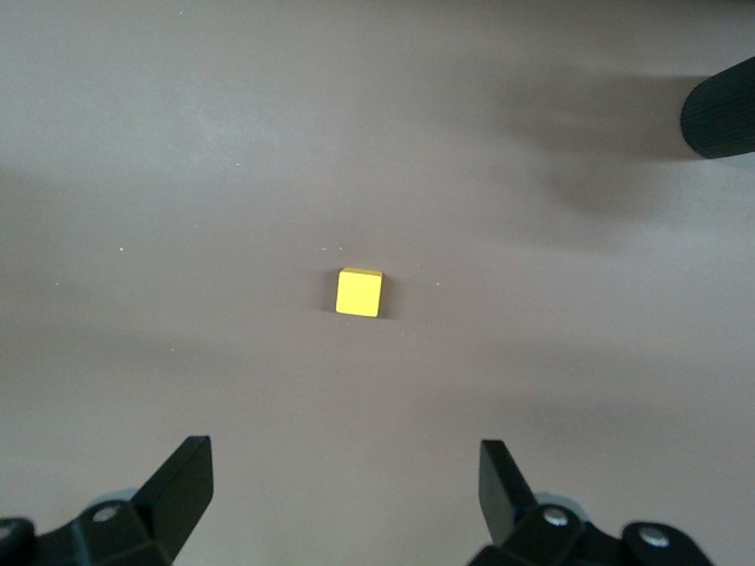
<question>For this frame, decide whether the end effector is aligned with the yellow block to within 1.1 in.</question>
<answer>Yes</answer>
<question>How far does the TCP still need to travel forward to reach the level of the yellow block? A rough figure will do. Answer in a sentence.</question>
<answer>Only counting the approach direction, the yellow block is forward of the fingertip plane by 15 in.</answer>
